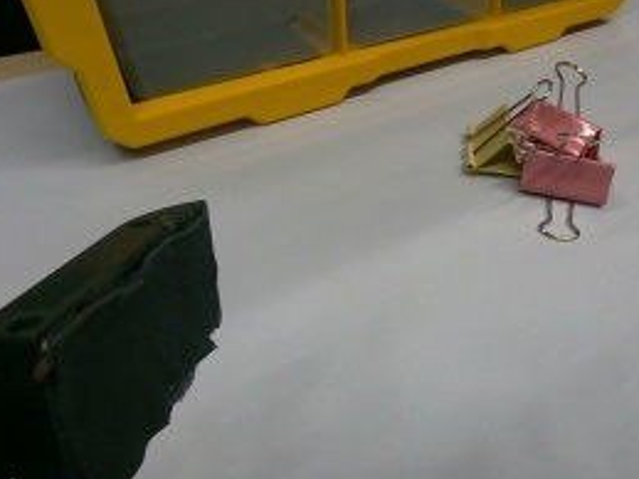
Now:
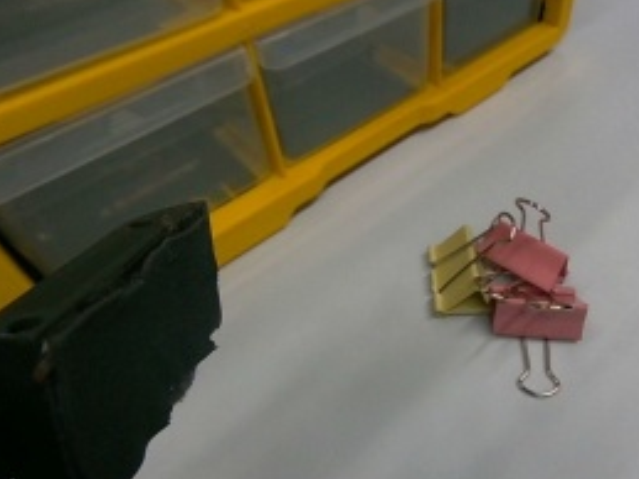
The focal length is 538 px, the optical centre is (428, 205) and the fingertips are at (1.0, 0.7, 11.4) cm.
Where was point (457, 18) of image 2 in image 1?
out of view
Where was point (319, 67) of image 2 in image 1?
out of view
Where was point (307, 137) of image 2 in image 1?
[371, 28]
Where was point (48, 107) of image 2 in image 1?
out of view
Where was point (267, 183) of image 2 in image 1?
[329, 58]
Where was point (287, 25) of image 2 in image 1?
out of view
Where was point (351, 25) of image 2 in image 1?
out of view
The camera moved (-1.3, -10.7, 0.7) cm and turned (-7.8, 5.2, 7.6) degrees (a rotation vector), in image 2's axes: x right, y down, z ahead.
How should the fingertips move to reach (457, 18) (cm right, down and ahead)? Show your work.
In image 1: out of view, so can't triangulate
Depth by eye ~ 33.5 cm
Right of the camera = (x - centre x) * depth / focal length = (457 - 428) * 33.5 / 538 = 1.8 cm
Down from the camera = (y - centre y) * depth / focal length = (18 - 205) * 33.5 / 538 = -11.6 cm
Offset = (right, down, depth) - fingertips = (1.8, -11.6, 33.5) - (1.0, 0.7, 11.4) = (0.8, -12.3, 22.1) cm
Would closing now pinch that exact spot? no
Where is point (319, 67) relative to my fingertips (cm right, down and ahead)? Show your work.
In image 1: out of view, so can't triangulate
Depth by eye ~ 27.5 cm
Right of the camera = (x - centre x) * depth / focal length = (319 - 428) * 27.5 / 538 = -5.6 cm
Down from the camera = (y - centre y) * depth / focal length = (67 - 205) * 27.5 / 538 = -7.1 cm
Offset = (right, down, depth) - fingertips = (-5.6, -7.1, 27.5) - (1.0, 0.7, 11.4) = (-6.6, -7.8, 16.1) cm
Would closing now pinch that exact spot? no
